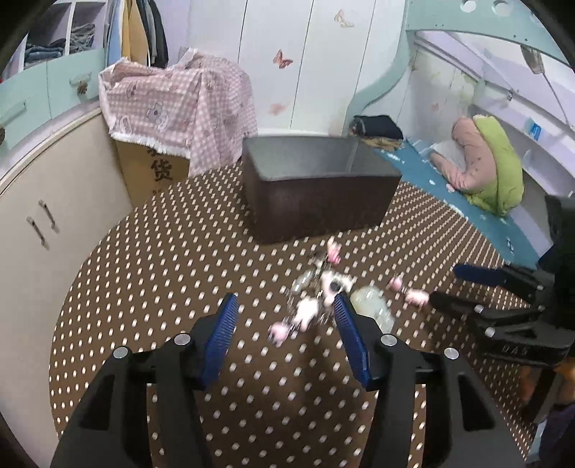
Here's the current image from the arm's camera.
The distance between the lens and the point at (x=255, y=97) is 124.4 cm.
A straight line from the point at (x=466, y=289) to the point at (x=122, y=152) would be 113.6 cm long.
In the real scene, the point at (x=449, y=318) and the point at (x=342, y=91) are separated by 155.6 cm, point to point.
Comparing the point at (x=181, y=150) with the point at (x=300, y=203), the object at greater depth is the point at (x=181, y=150).
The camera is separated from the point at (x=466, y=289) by 18.7 cm.
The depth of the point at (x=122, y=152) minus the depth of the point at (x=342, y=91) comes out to -54.2 cm.
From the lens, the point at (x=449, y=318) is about 16.2 cm away.
